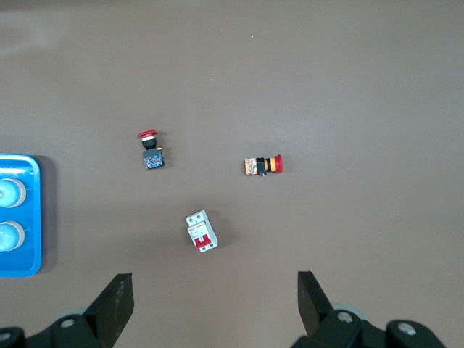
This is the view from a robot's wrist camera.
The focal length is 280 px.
Query: Give me the fingertip distance to the white circuit breaker. I need it in centimeters.
Result: 39.2 cm.
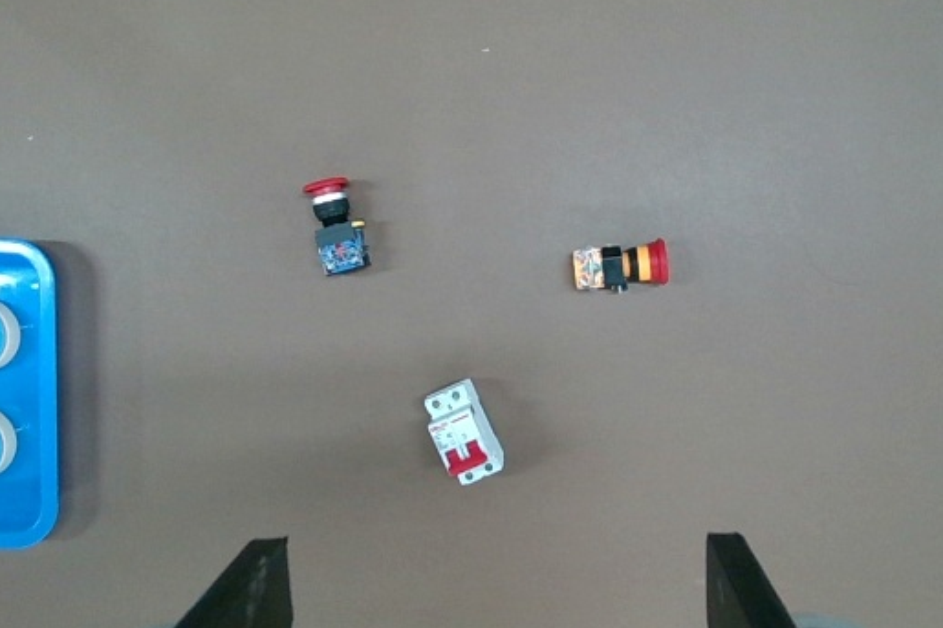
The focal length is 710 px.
Query: Give me the fingertip distance to the white circuit breaker. I need it in centimeters.
Result: 39.2 cm.
